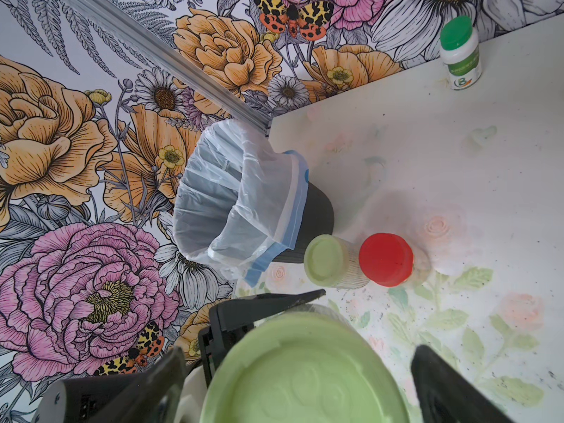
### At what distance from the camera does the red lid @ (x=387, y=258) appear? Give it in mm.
That's 312 millimeters.

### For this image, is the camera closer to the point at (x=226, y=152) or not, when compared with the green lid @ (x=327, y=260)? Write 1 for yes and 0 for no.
0

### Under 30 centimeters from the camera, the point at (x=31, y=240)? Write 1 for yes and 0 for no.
0

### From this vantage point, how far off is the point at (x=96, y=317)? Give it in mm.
Depth: 574 millimeters.

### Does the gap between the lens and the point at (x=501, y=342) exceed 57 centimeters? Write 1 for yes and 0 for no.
0

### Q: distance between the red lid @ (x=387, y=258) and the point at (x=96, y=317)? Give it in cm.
Around 65.2 centimeters.

